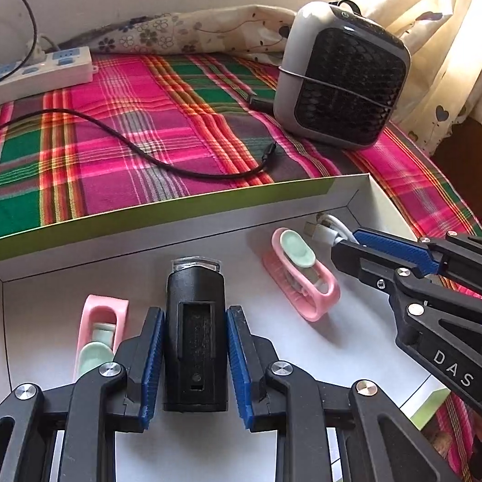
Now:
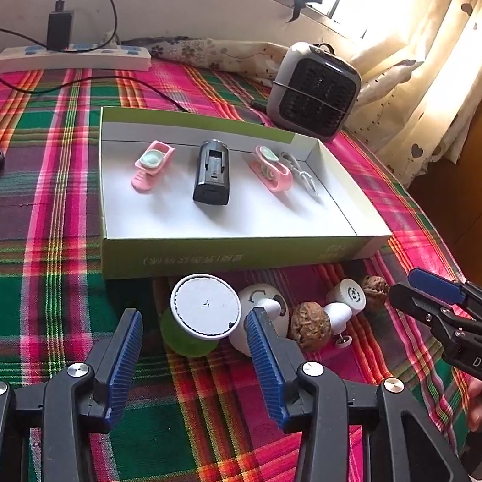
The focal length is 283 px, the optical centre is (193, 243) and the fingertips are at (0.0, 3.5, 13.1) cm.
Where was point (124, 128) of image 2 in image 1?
[36, 259]
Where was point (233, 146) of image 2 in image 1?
[232, 224]
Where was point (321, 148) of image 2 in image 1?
[371, 187]
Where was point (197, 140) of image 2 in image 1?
[159, 238]
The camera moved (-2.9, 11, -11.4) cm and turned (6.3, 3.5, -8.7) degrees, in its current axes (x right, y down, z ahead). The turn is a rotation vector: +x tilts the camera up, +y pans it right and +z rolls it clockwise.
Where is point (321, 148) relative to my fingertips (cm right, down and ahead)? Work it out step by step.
Same point in image 1: (371, 187)
Lens distortion: too large to triangulate
Depth ≈ 28.8 cm
Right of the camera ≈ 14.7 cm
Down from the camera ≈ -10.9 cm
From the fingertips = (right, down, depth) - fingertips = (14.7, -10.9, 28.8) - (0.0, 3.5, 13.1) = (14.7, -14.4, 15.7) cm
Is that point where the fingertips would close? no
